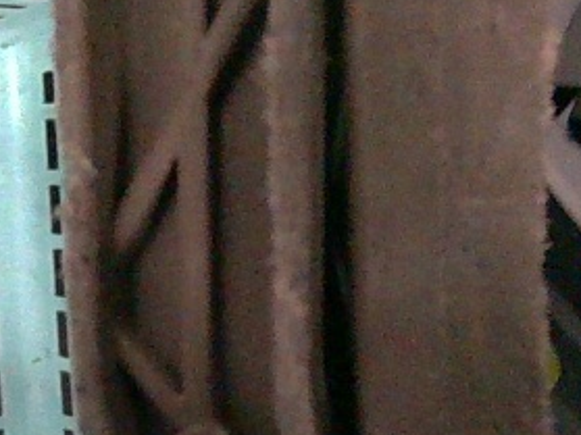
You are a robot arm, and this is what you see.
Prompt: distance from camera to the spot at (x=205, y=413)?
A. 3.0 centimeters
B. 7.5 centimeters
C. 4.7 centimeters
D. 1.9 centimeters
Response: B

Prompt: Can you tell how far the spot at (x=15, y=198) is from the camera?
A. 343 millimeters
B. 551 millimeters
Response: A

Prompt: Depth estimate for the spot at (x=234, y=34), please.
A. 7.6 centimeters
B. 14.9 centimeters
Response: A

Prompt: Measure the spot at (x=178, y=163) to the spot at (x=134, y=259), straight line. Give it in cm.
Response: 1.0 centimeters

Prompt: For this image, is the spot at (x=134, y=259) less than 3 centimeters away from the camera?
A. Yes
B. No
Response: B

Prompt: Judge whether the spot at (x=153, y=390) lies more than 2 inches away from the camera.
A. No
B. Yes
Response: B

